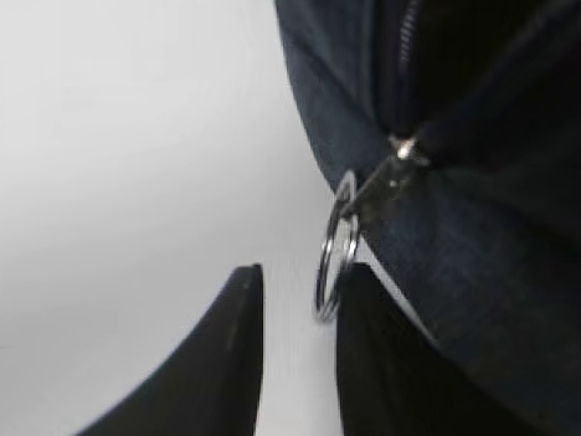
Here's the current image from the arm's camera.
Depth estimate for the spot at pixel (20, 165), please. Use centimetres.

21.5 cm

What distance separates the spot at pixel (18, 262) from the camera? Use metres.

0.199 m

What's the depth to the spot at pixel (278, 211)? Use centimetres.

19.5 cm

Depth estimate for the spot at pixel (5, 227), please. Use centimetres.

20.5 cm

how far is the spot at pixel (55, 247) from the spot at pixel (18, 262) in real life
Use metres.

0.012 m

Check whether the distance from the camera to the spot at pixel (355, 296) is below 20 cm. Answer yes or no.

yes

